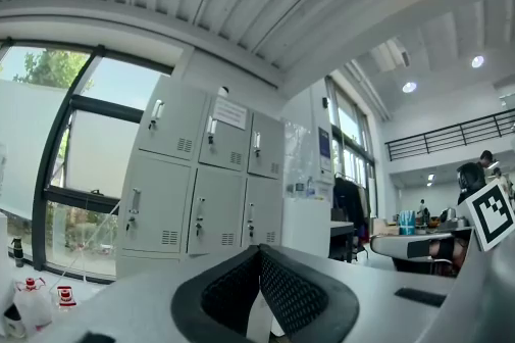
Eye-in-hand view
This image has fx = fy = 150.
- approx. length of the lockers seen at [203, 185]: 394mm
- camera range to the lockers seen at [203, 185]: 751mm
